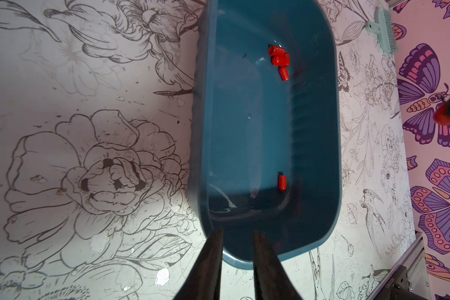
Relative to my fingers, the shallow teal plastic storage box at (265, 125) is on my right.
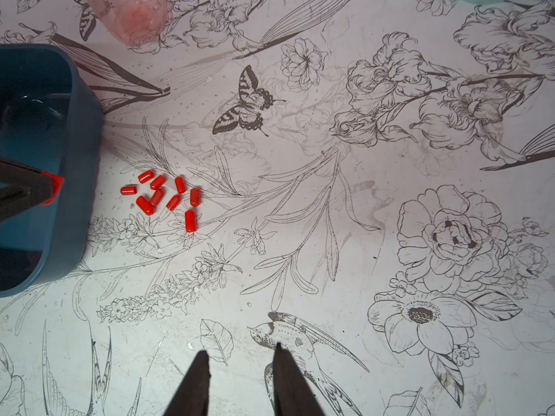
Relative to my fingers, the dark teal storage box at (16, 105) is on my left.
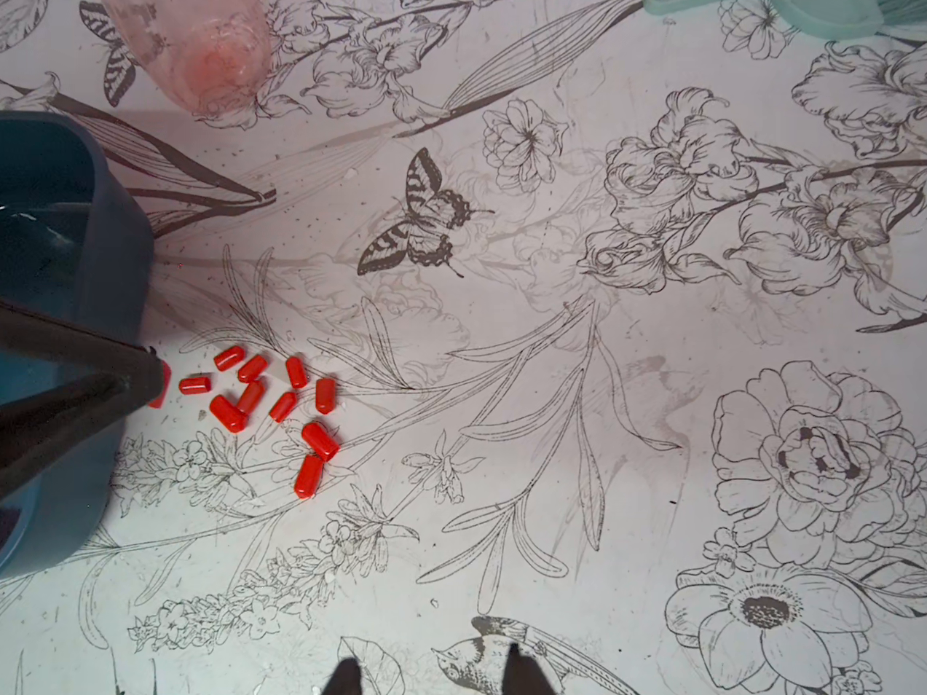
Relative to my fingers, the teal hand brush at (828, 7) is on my right.
